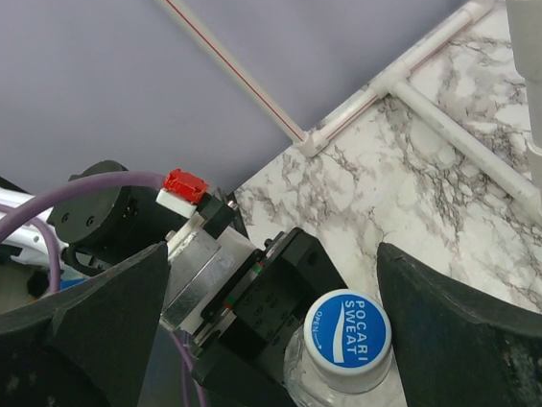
The distance from the camera to the spot at column 171, row 145 comes out to 0.730 meters.
The spot at column 474, row 308 is at a depth of 0.079 meters.
The camera depth at the spot at column 496, row 402 is 0.064 meters.
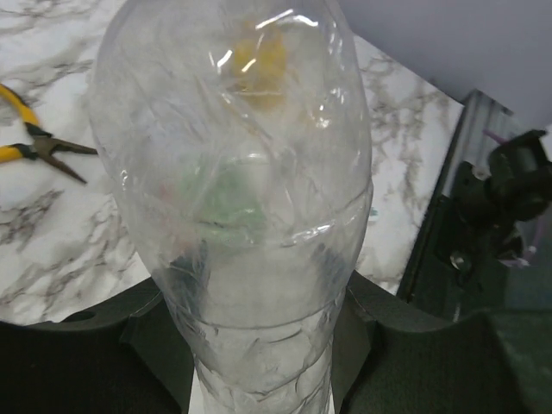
The distance from the camera to the spot at column 425, row 132 comes out to 0.574 meters.
The spot at column 0, row 135 is at a depth of 0.360 meters.
The camera depth at the spot at column 113, row 233 is 0.350 meters.
